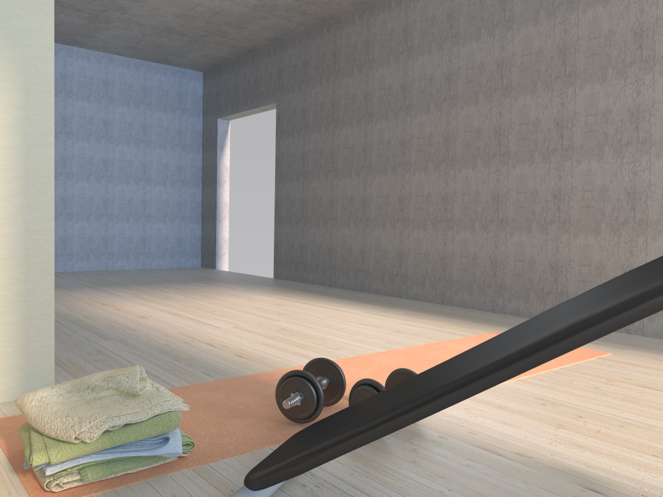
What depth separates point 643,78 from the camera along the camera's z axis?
355 cm

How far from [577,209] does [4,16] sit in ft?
11.2

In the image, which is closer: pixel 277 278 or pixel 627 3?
pixel 627 3

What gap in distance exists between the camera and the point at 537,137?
4.11 metres

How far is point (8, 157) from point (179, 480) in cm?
131

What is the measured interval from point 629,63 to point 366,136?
2.45 m

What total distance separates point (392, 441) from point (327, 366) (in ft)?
1.27

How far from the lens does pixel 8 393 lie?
206cm

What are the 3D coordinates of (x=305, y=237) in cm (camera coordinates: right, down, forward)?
(-28, -12, 628)

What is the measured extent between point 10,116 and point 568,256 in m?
3.40

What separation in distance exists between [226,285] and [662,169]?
407cm

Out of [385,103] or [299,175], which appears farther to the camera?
[299,175]

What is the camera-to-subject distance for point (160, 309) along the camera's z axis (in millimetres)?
4241

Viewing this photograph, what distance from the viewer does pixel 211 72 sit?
7.93 metres

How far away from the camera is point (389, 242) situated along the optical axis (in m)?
5.28

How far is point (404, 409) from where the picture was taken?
1076 mm

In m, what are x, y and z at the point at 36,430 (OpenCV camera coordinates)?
(-0.75, 0.47, 1.47)

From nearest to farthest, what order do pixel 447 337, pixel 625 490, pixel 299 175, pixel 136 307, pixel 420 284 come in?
1. pixel 625 490
2. pixel 447 337
3. pixel 136 307
4. pixel 420 284
5. pixel 299 175

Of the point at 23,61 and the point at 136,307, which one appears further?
the point at 136,307

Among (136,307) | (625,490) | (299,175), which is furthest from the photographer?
(299,175)

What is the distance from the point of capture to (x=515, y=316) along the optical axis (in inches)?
167

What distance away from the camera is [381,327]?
3681 millimetres

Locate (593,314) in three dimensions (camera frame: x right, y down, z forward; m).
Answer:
(0.44, 0.11, 0.97)
